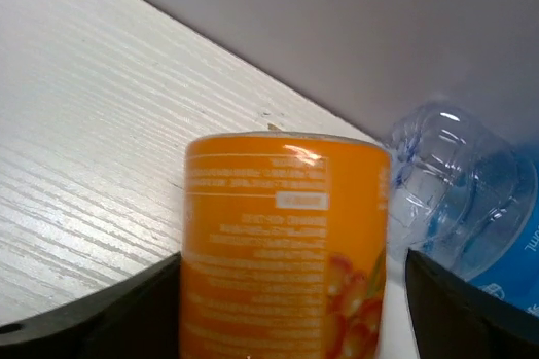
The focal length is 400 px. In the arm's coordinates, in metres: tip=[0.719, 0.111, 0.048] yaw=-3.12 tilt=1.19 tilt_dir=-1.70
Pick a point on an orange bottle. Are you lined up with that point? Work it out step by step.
Orange bottle: at (284, 264)
Where the gripper would land if it went straight down: (301, 258)
Error right in the picture ~ -0.020 m
Error up in the picture ~ -0.011 m
Picture right, in the arm's axes = (cos(yaw), sin(yaw)) = (cos(-3.12), sin(-3.12)) = (-1.000, -0.022)
Picture up, in the arm's axes = (-sin(yaw), cos(yaw)) = (0.022, -1.000)
Move = error right * picture right + error up * picture up = -0.020 * (-1.000, -0.022) + (-0.011) * (0.022, -1.000) = (0.020, 0.011) m
New position = tip + move = (0.719, 0.111) + (0.020, 0.011) = (0.739, 0.122) m
Length of the move = sqrt(0.020**2 + 0.011**2) = 0.023 m
Lined up (within 0.02 m)? 0.023 >= 0.02, so no
